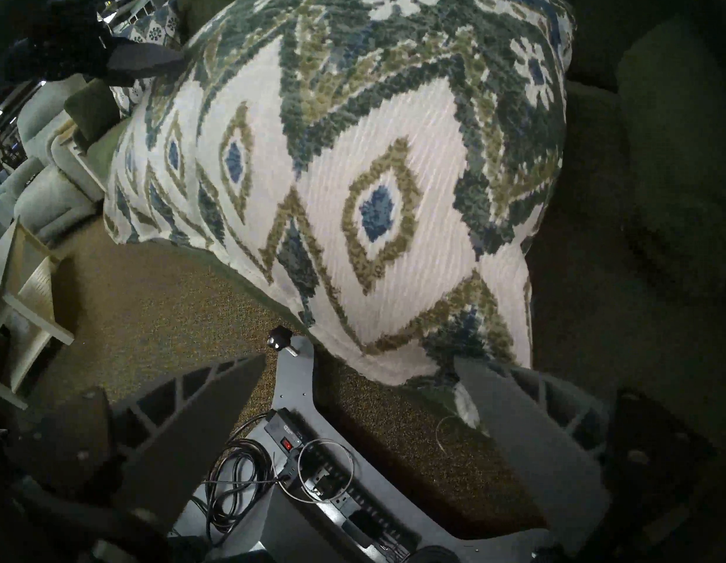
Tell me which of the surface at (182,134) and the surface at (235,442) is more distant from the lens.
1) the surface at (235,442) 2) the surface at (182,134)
1
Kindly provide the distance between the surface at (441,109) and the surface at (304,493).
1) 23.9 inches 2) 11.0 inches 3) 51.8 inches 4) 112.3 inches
1
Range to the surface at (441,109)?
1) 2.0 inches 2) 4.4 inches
2
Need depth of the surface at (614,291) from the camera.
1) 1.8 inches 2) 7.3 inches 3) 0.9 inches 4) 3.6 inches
2
